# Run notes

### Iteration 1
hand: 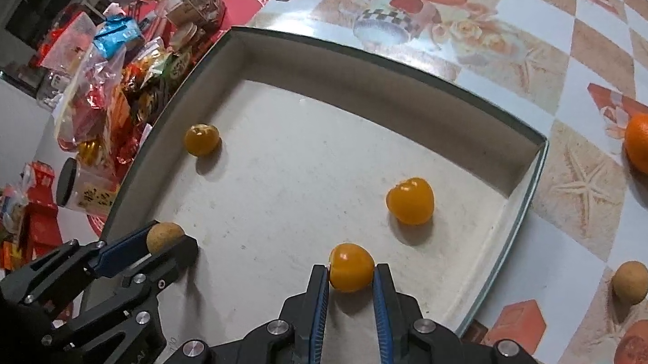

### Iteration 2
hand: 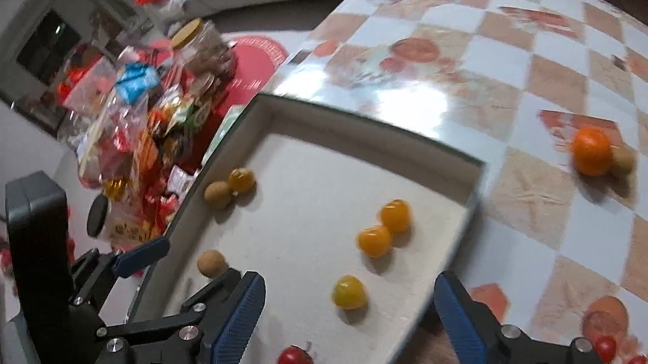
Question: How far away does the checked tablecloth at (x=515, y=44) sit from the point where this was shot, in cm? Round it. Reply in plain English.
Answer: It's roughly 22 centimetres from the lens.

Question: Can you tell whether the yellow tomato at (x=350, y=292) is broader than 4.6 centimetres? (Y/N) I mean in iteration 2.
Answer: N

